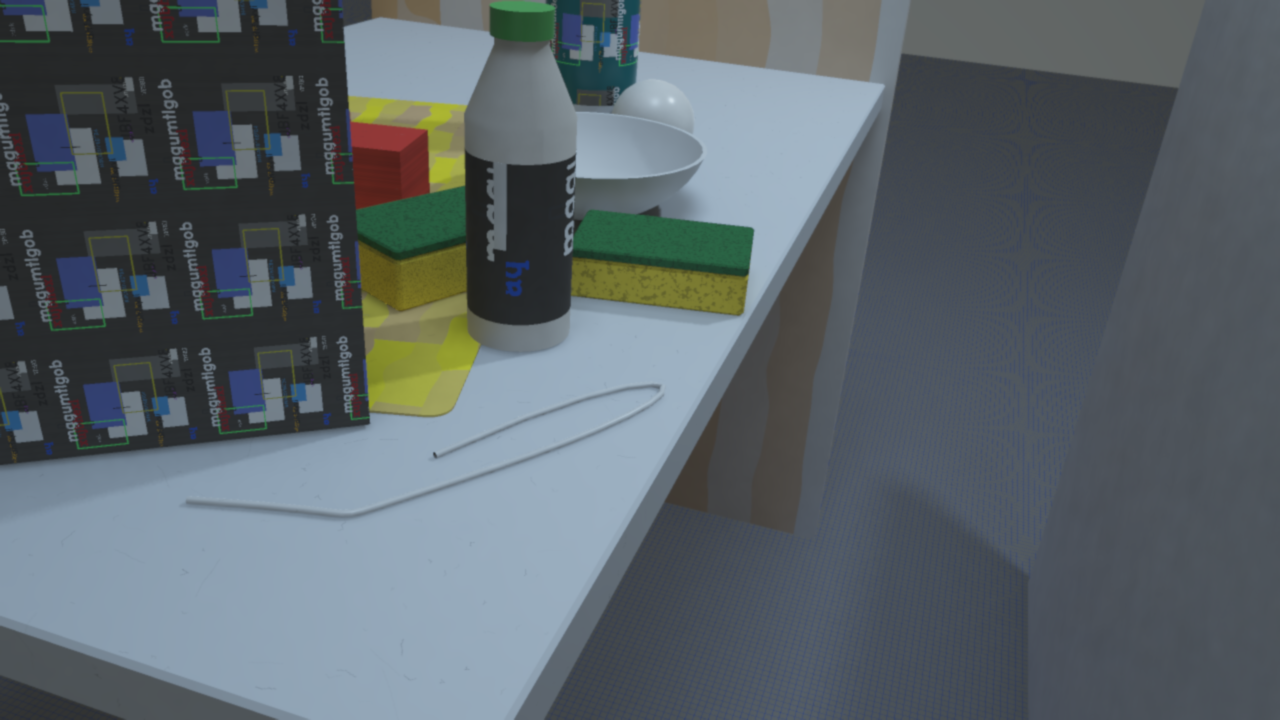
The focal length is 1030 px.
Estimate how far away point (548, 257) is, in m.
0.510
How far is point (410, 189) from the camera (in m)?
0.666
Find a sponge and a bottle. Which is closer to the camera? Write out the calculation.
Sponge: at (662, 262), depth ≈ 57.7 cm
Bottle: at (519, 186), depth ≈ 48.7 cm
Depths: 48.7 < 57.7
Answer: bottle
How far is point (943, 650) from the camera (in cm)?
126.9
